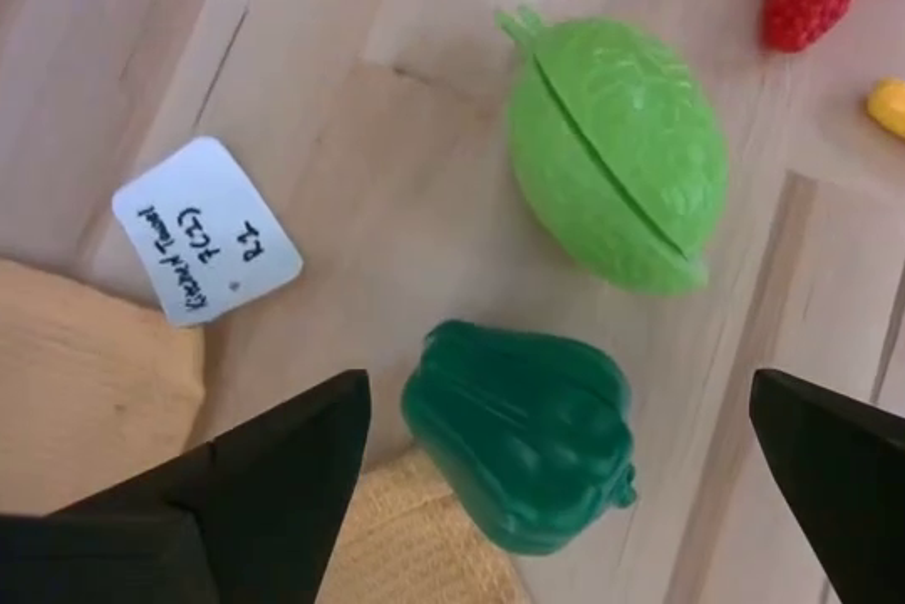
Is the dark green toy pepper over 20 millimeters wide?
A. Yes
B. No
A
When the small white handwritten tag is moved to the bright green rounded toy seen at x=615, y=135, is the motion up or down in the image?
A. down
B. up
B
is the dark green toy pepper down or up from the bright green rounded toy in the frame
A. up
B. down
B
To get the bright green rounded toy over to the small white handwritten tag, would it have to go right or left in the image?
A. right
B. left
B
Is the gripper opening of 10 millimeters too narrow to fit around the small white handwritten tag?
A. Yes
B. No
A
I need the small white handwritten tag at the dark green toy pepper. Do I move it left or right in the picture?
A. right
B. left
A
